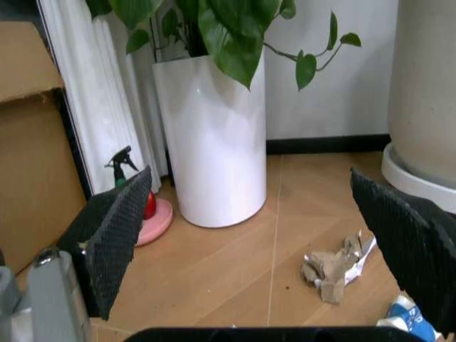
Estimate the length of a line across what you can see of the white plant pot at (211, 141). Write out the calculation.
Actual size ≈ 33.0 cm
Endpoints: (167, 143), (265, 139)
Apparent size = √((265 − 167)² + (143 − 139)²) = 98 px
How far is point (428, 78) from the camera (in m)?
0.575
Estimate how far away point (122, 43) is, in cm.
79.9
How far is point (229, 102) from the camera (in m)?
0.659
